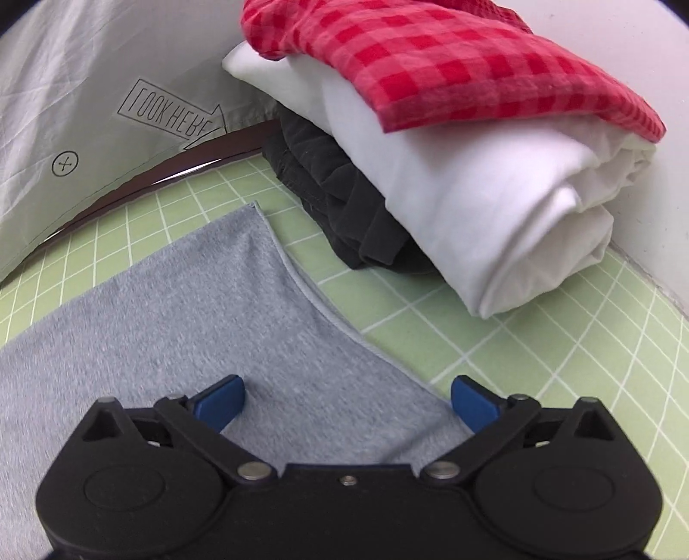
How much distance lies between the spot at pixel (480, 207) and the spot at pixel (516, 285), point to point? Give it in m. 0.055
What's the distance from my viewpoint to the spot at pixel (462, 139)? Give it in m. 0.084
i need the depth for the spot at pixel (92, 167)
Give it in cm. 21.3
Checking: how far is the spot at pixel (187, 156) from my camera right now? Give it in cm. 29.9
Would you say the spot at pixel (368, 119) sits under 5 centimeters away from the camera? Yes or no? No.
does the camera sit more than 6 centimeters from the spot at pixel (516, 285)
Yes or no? Yes.
